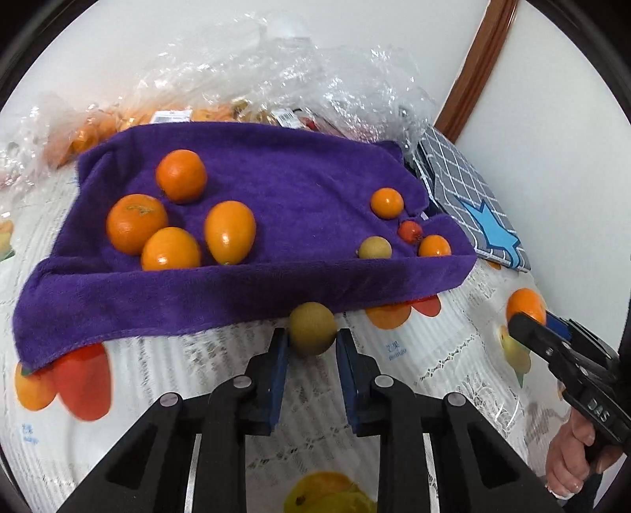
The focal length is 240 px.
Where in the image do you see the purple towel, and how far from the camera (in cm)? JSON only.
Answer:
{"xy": [276, 170], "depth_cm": 23.4}

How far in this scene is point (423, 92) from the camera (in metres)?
0.271

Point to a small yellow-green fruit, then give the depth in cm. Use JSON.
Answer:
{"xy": [312, 328], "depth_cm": 11.3}

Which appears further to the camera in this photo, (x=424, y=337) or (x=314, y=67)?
(x=314, y=67)

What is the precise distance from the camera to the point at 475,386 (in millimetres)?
145

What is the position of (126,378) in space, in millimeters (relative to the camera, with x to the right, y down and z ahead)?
(-93, 53, 87)

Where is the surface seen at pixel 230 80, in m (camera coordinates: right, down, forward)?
(-0.115, -0.273, 0.249)

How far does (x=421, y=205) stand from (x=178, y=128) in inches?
10.78

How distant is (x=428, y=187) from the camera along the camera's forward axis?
0.297 meters

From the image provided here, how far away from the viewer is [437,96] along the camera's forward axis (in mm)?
449

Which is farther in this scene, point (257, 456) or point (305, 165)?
point (305, 165)

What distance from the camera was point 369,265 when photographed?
5.33 inches

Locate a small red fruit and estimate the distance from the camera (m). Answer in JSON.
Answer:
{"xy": [410, 230], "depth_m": 0.206}

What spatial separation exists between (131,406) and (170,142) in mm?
238

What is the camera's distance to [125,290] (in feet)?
0.275

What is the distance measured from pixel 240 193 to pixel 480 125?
0.654 metres

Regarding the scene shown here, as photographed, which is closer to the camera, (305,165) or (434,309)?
(434,309)

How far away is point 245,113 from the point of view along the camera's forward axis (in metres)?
0.262

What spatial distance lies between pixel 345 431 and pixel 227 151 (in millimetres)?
269

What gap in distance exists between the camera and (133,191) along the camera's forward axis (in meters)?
0.159
